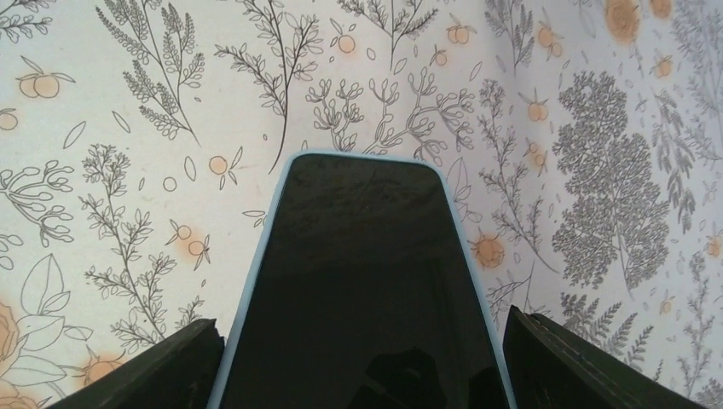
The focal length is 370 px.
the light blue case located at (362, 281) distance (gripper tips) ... 2.5 centimetres
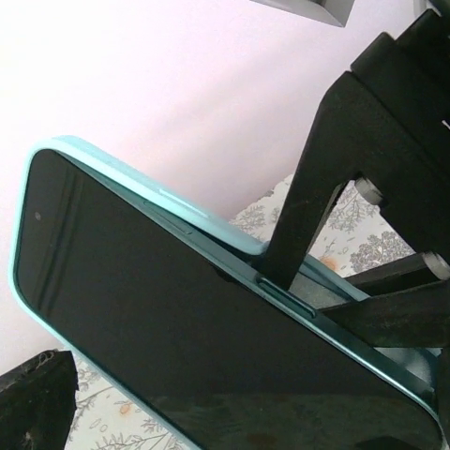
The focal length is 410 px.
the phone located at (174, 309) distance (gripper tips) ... 3.7 centimetres
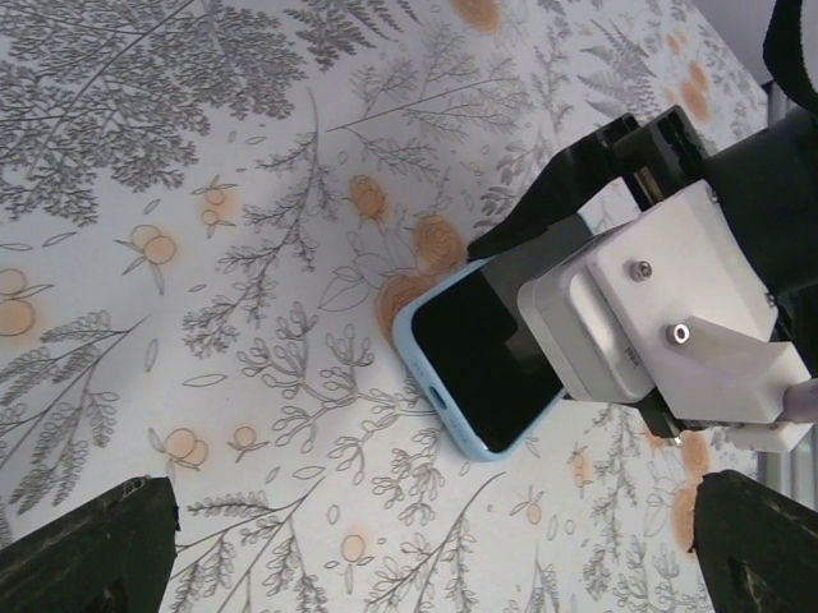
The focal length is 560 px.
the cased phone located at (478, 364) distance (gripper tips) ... 14.0 centimetres
